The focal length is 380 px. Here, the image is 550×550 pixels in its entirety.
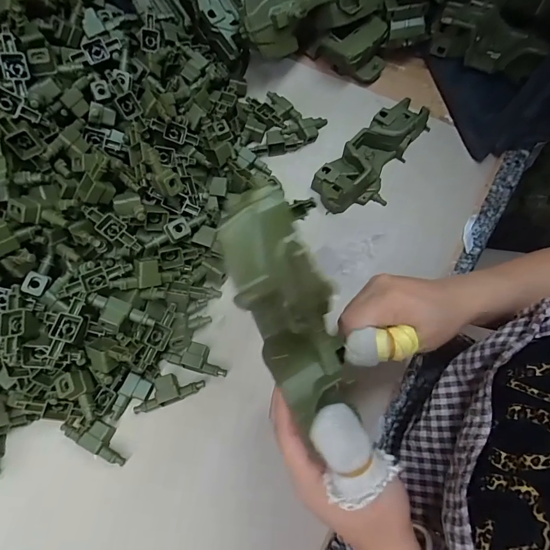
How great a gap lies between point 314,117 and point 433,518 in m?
0.458

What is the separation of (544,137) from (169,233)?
18.62 inches

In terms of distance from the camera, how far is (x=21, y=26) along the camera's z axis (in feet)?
1.112

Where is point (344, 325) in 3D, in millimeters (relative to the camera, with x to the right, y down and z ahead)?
(53, 39, 291)

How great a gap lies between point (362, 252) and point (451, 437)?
0.673 feet

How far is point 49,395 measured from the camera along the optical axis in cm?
34.0

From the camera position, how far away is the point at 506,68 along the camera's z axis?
485 mm

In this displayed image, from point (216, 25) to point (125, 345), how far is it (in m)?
0.406

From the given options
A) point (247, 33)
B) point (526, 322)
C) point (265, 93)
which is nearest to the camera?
point (526, 322)

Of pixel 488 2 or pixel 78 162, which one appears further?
pixel 488 2

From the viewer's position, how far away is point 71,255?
353 mm

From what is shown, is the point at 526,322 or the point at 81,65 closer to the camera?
the point at 526,322

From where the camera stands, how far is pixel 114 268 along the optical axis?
35.2 centimetres

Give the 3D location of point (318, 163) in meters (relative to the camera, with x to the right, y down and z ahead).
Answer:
(0.055, -0.141, 0.480)

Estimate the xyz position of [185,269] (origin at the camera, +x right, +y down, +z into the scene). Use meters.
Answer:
(-0.093, -0.006, 0.392)

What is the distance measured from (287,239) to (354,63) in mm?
414

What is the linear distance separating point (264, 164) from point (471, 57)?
31.1 cm

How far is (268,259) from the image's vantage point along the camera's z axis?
0.632 ft

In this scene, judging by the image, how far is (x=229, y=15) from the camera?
0.477 metres

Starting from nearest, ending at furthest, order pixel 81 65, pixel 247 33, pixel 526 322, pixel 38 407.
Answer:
1. pixel 526 322
2. pixel 38 407
3. pixel 81 65
4. pixel 247 33

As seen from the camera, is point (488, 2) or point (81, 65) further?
point (488, 2)

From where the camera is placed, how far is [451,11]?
0.471m

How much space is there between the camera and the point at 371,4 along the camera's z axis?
46.8cm
